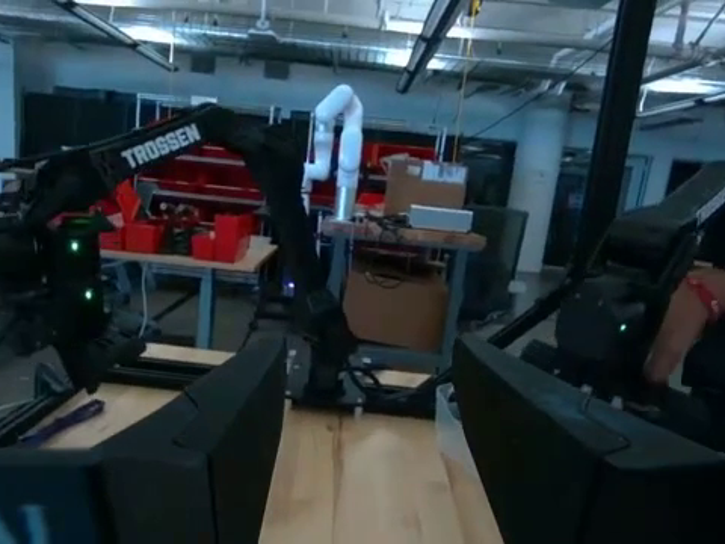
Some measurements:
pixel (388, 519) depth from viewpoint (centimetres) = 51
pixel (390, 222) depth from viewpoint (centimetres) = 257
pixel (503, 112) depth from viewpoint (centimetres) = 538
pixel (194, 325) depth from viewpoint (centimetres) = 336
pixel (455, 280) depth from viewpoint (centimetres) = 267
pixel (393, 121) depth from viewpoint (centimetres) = 523
